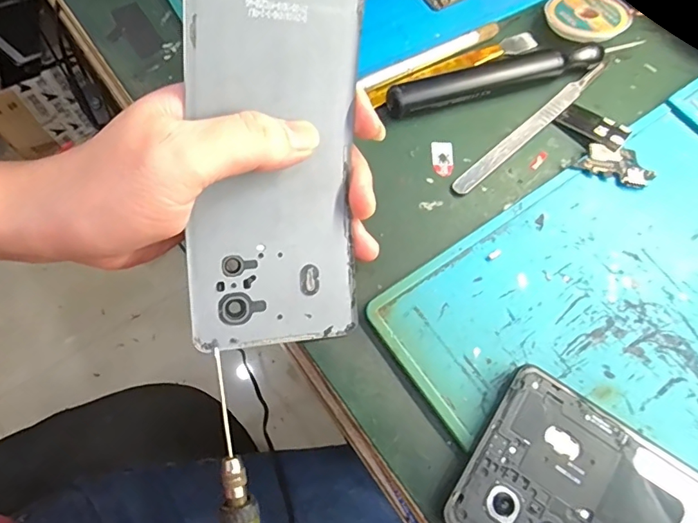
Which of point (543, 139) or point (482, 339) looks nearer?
point (482, 339)

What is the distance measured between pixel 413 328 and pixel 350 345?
0.03m

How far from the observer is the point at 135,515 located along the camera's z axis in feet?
1.22

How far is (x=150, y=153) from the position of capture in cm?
15.3

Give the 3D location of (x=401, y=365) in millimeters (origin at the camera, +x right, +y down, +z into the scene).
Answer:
(23, 46, 218)

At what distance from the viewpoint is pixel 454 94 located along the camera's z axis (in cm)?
26.1

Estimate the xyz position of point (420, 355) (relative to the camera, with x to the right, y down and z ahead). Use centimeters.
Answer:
(3.2, 4.2, 21.9)

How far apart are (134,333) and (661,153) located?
969 millimetres

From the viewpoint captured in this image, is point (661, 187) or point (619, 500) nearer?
point (619, 500)

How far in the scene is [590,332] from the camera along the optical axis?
0.23 metres

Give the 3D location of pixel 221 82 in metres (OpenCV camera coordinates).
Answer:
(-0.046, -0.064, 0.170)

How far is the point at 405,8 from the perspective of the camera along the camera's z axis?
0.956 feet

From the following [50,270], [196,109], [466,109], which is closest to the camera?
[196,109]

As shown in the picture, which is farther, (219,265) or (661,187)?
(661,187)

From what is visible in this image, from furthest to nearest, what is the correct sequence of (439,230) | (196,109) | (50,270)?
(50,270) → (439,230) → (196,109)

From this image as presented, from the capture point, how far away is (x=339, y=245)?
220 millimetres

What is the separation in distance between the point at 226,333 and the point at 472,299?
0.11 m

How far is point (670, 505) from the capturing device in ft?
0.64

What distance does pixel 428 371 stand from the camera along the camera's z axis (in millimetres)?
217

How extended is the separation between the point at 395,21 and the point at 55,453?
554 mm

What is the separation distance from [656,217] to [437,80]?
13.0cm

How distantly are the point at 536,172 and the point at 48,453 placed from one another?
568 millimetres

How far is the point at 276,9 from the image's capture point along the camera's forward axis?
17.3 centimetres
